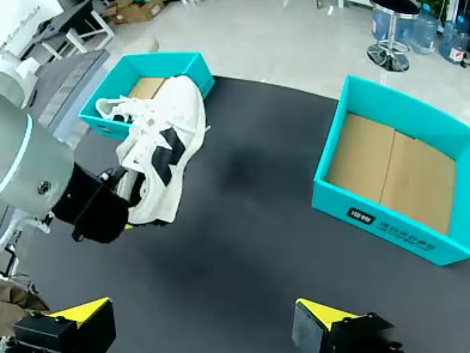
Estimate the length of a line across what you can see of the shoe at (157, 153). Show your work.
True size: about 15.1 cm
Opposite edges: (120, 162), (203, 142)
Size in the image = sqrt((203 - 120)^2 + (162 - 142)^2) = 85 px
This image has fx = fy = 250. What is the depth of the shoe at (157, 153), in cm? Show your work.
Distance = focal length * true size / size in the image = 250 * 15.1 / 85 = 44.4 cm
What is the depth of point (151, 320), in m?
0.590
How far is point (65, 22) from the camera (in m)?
2.146
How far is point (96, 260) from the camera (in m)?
0.710
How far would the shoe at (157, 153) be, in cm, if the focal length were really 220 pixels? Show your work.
Distance = focal length * true size / size in the image = 220 * 15.1 / 85 = 39.1 cm
